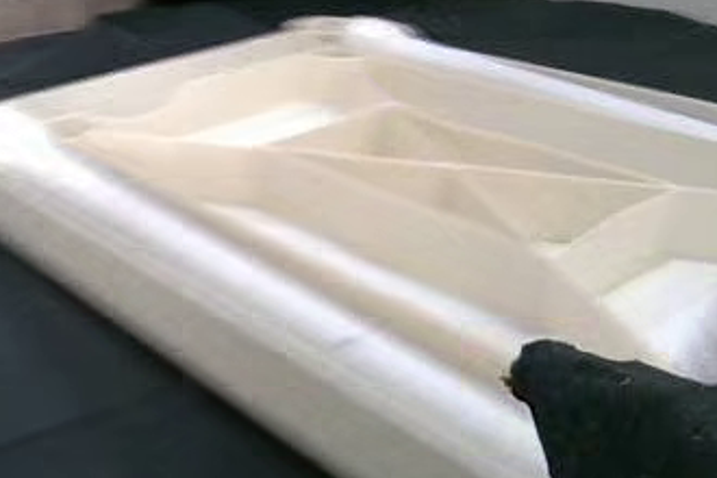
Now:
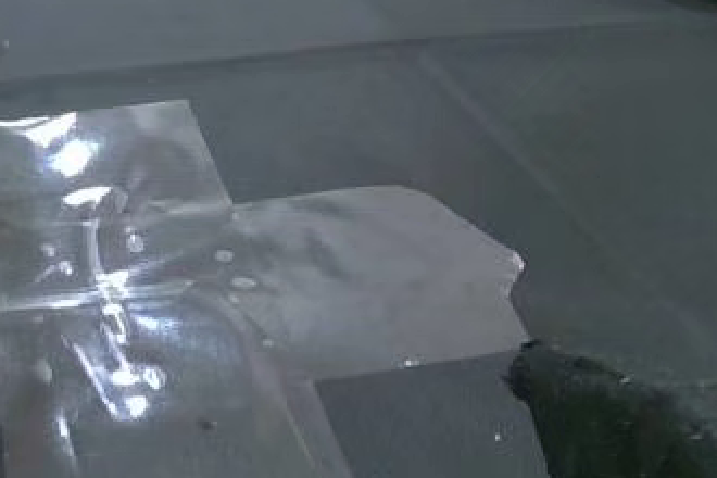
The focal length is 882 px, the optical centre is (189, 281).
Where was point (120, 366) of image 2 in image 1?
out of view
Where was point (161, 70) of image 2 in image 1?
out of view
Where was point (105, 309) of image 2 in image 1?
out of view
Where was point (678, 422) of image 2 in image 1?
on the gripper
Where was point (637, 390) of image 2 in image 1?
on the gripper
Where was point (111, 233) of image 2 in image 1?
out of view
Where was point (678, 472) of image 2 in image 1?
on the gripper
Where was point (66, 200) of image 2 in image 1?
out of view
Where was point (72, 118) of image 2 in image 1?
out of view
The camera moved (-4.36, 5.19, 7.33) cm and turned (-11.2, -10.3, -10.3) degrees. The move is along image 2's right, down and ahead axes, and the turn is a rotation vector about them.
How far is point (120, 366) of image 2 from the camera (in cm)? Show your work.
In image 1: out of view, so can't triangulate
Estimated depth ≈ 18.9 cm
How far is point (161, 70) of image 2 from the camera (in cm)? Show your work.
In image 1: out of view, so can't triangulate
Estimated depth ≈ 27.9 cm
